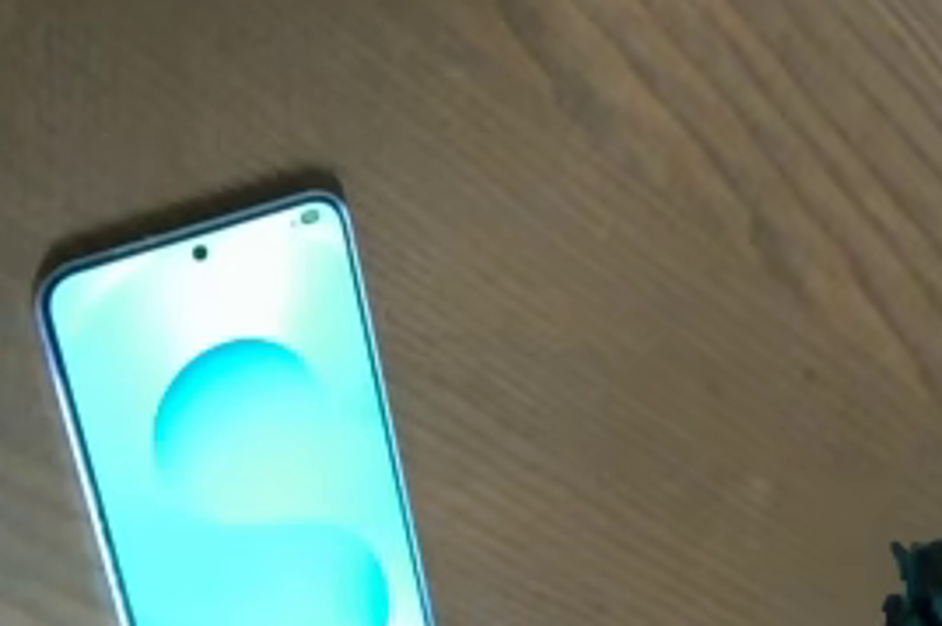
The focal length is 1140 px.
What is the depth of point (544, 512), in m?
0.30
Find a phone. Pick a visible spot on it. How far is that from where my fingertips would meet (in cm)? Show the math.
Where the fingertips would meet: pixel (330, 607), depth ≈ 9.5 cm
Phone: pixel (211, 354), depth ≈ 24.3 cm
Forward = object depth - fingertip depth = 24.3 - 9.5 = 14.8 cm
Right of the fingertips ≈ -2.7 cm
Down from the fingertips ≈ -0.2 cm
Straight-line distance = √(forward² + right² + down²) = √(14.8² + (-2.7)² + (-0.2)²) = 15.0 cm
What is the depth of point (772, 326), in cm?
33.0
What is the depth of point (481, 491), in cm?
28.9
